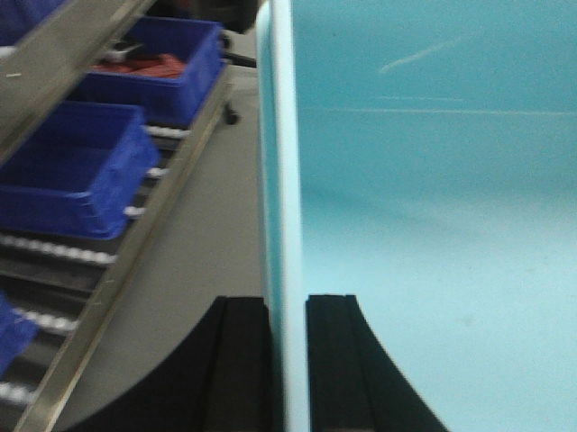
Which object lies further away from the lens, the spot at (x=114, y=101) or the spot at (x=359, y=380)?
The spot at (x=114, y=101).
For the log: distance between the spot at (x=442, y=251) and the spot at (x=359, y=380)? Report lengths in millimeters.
Close to 158 mm.
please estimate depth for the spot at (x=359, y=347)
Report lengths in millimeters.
90 mm from the camera.
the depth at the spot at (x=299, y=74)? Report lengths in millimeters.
The spot at (x=299, y=74) sits about 253 mm away.
